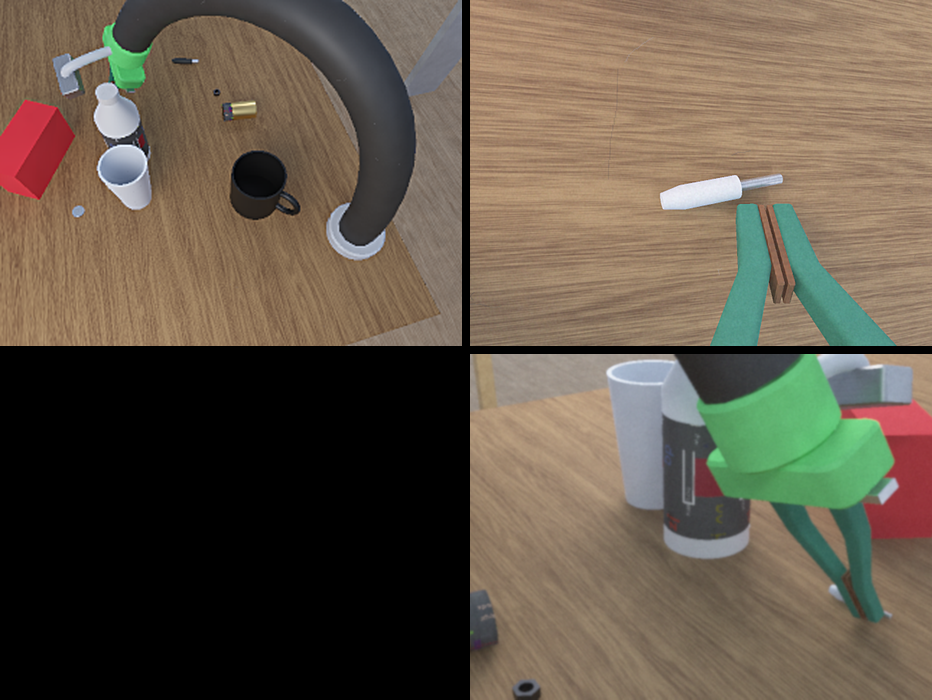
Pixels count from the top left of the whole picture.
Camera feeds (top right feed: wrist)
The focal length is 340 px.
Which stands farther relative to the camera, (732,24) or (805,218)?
(805,218)

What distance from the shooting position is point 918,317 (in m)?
0.174

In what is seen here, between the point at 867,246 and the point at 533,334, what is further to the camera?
the point at 867,246

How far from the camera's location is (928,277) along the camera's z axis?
0.170 m

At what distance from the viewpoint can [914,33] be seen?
5.40 inches

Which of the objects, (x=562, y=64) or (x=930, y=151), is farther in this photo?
(x=930, y=151)

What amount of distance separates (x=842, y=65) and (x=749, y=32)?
4.1 cm

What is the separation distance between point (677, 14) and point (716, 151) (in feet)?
0.153

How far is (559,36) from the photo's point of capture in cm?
9.9

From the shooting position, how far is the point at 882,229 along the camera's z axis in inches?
6.07

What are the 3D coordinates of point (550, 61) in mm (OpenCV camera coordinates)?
(-44, -33, 100)

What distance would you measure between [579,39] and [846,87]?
3.87 inches

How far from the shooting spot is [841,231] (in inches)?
5.79

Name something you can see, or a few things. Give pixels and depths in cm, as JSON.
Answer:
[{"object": "plug", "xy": [713, 191], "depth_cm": 11.5}]

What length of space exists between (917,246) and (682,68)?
0.460 feet

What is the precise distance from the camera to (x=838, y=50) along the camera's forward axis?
12.8 centimetres

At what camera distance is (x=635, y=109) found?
0.361 ft

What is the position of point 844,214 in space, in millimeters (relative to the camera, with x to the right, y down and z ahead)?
(62, 18, 146)
